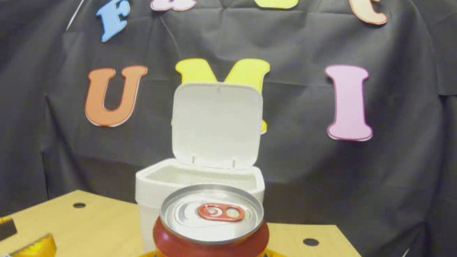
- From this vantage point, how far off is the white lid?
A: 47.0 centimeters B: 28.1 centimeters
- A
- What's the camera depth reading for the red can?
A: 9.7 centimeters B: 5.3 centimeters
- A
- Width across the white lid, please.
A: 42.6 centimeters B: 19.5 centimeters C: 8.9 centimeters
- B
